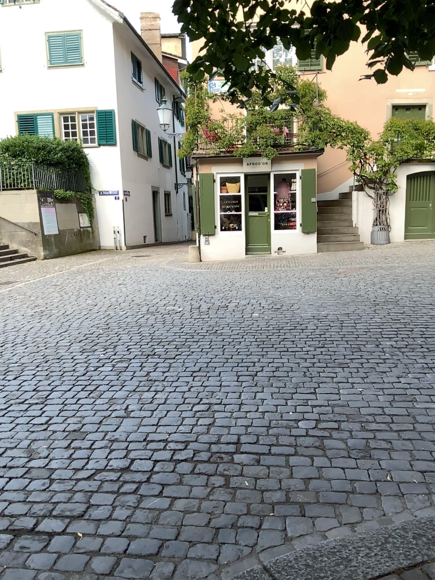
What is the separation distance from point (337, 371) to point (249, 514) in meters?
2.22

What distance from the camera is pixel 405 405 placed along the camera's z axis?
12.1 feet

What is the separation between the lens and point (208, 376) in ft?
14.8

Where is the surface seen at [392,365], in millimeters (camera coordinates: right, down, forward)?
(1635, 721, 4535)

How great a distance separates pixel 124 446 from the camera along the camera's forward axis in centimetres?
326

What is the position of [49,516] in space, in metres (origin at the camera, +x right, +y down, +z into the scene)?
(-0.89, 1.21, 2.55)

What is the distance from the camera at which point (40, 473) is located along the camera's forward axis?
2.97 m

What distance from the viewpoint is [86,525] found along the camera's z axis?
2.46 meters

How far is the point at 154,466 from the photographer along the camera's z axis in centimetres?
299

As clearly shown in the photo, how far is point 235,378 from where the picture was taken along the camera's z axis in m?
4.43

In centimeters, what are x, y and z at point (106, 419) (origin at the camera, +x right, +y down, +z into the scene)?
(-86, 100, 369)

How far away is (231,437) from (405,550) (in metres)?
1.47

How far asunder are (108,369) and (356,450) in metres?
2.61

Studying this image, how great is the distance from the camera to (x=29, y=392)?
14.1ft

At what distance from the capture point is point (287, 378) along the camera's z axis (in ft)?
14.3

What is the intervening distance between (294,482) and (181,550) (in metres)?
0.81
